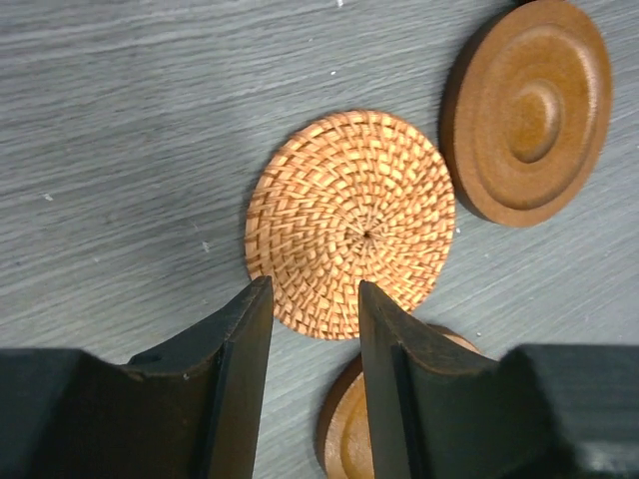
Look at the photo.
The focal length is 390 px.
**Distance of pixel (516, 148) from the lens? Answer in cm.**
Its depth is about 20.3 centimeters.

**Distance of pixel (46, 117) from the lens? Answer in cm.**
Its depth is about 12.6 centimeters.

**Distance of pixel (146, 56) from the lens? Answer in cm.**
Its depth is about 13.3 centimeters.

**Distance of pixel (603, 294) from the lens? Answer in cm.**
Its depth is about 27.7 centimeters.

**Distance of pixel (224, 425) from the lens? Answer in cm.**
Its depth is about 7.5 centimeters.

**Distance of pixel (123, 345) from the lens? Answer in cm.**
Its depth is about 15.3 centimeters.

